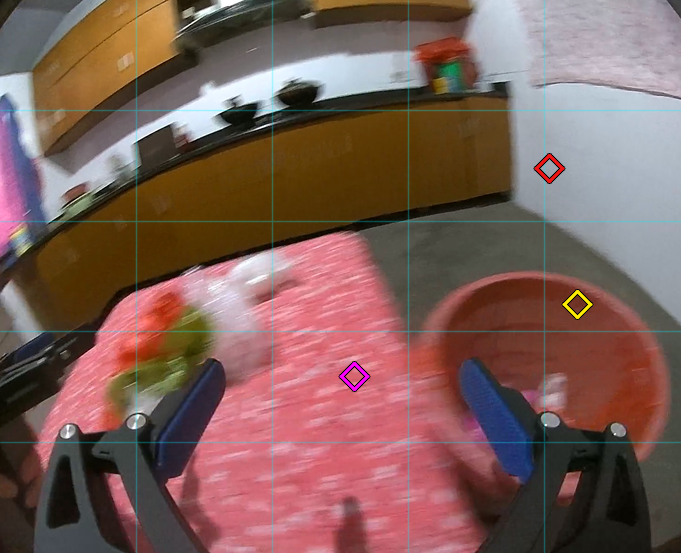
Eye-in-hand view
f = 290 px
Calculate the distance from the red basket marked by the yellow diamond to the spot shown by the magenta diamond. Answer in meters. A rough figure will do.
approx. 0.3 metres

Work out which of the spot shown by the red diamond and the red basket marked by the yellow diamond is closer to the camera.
the red basket marked by the yellow diamond

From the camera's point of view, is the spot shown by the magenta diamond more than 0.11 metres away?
yes

